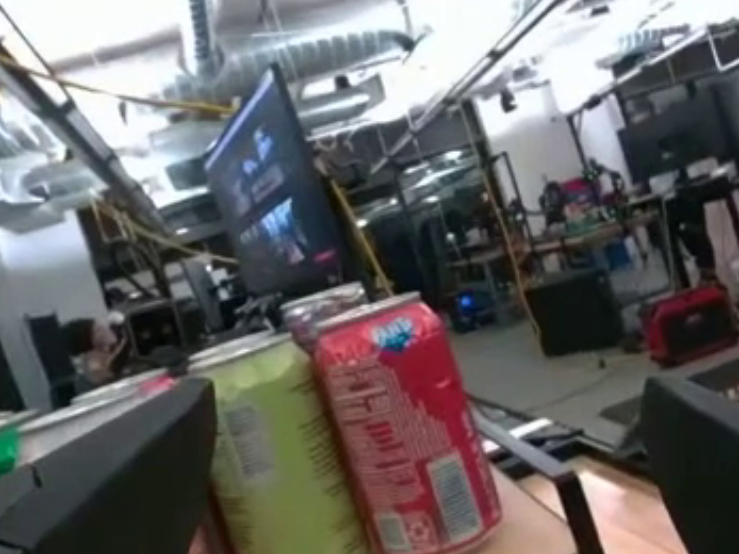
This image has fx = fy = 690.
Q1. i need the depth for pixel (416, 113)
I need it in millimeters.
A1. 4950 mm

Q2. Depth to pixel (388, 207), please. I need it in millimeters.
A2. 5122 mm

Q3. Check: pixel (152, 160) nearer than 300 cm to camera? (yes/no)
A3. no

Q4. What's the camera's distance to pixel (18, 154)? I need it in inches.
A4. 171.9 in

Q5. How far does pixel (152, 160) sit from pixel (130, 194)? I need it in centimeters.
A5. 43.3 cm

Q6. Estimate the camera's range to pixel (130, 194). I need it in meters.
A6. 4.431 m

